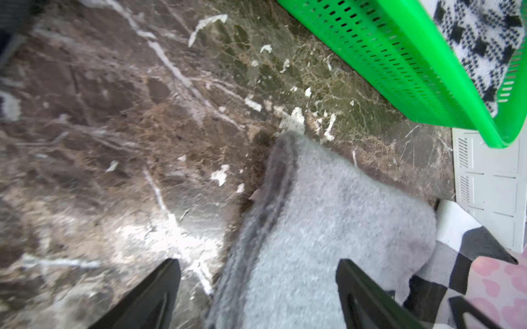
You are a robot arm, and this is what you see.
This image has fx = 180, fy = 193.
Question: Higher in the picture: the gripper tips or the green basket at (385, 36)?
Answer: the green basket at (385, 36)

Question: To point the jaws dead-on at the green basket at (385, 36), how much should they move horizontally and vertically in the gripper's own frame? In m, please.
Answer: right: 0.099 and up: 0.107

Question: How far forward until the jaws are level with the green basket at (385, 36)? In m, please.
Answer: 0.108

